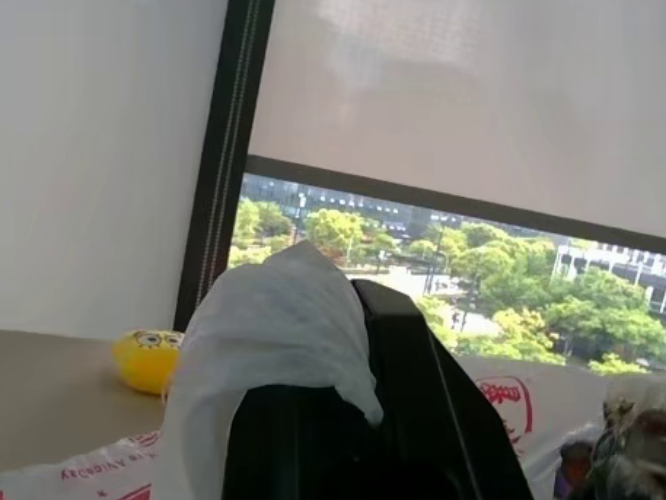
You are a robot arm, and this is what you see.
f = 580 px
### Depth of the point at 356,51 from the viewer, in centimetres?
89.8 centimetres

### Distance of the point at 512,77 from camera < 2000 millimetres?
yes

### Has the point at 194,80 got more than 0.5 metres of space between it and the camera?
yes

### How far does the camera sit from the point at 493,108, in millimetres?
909 millimetres

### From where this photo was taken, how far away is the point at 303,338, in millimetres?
70 millimetres

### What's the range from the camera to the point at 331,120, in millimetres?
918 millimetres

